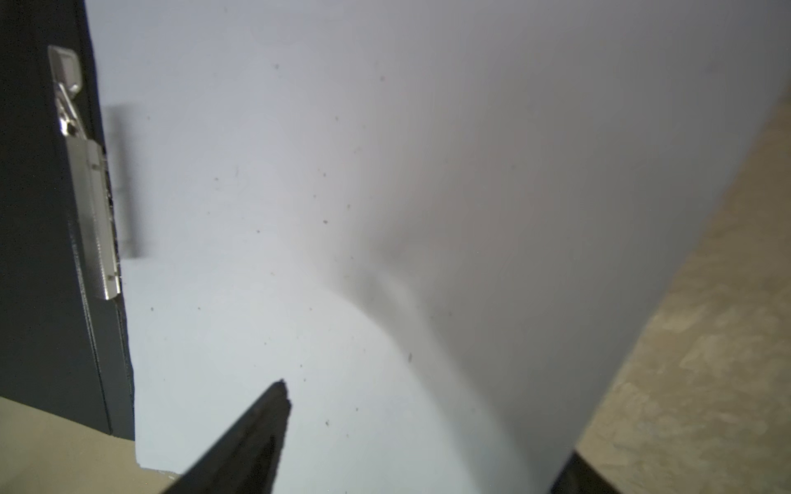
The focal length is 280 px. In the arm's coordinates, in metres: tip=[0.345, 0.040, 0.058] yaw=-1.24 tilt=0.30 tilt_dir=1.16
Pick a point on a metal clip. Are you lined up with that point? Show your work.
Metal clip: at (86, 153)
Where the gripper would land: (406, 334)
Error right in the picture ~ -0.129 m
Error up in the picture ~ 0.077 m
Picture right, in the arm's axes = (cos(yaw), sin(yaw)) = (cos(-1.24), sin(-1.24)) = (0.325, -0.946)
Picture up, in the arm's axes = (-sin(yaw), cos(yaw)) = (0.946, 0.325)
Move = error right * picture right + error up * picture up = -0.129 * (0.325, -0.946) + 0.077 * (0.946, 0.325) = (0.031, 0.147) m
Goal = tip + move = (0.345, 0.040) + (0.031, 0.147) = (0.376, 0.187) m
Distance to move = sqrt(0.031**2 + 0.147**2) = 0.150 m
Lined up (within 0.02 m)? 0.150 >= 0.02, so no
